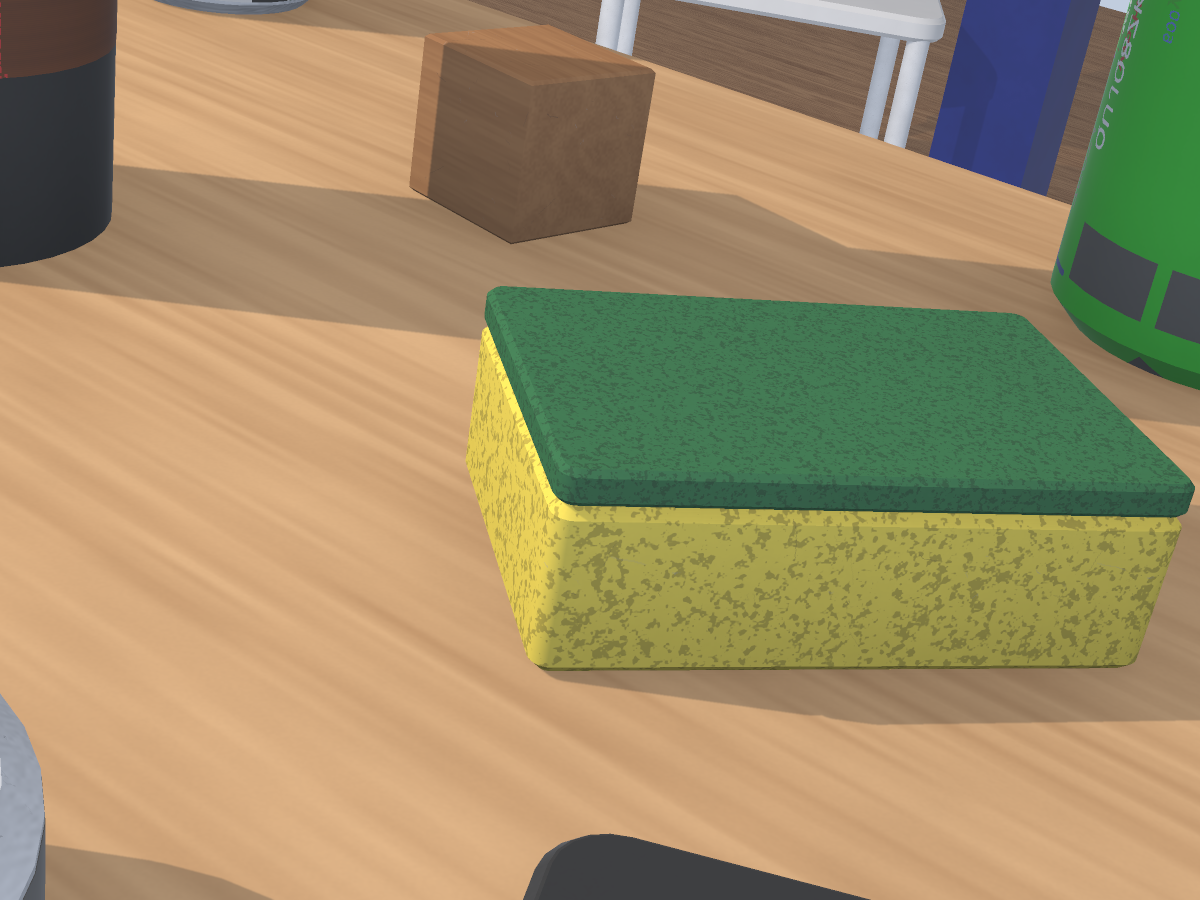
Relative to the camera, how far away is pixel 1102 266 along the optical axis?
406 millimetres

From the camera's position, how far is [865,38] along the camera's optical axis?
4.041 m

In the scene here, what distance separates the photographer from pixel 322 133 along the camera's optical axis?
471mm

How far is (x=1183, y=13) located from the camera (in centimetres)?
37.8

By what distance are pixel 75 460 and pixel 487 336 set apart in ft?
0.239

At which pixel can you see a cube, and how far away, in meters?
(529, 131), 0.406 meters

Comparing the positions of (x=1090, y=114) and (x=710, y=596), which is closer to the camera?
(x=710, y=596)

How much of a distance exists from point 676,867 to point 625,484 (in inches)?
2.24

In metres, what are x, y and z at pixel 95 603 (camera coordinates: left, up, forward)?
(0.075, -0.023, 0.262)

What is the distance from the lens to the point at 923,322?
0.317 m

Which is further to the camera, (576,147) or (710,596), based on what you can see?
(576,147)

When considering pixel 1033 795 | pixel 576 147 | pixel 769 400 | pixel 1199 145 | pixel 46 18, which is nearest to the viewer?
pixel 1033 795

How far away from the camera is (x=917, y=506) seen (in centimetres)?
26.2

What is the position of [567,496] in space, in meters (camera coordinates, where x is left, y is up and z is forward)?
(0.005, -0.007, 0.249)

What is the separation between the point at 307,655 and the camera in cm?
25.9

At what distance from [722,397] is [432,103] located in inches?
7.10

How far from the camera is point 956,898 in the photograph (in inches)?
9.14

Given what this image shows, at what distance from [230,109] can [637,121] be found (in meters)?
0.120
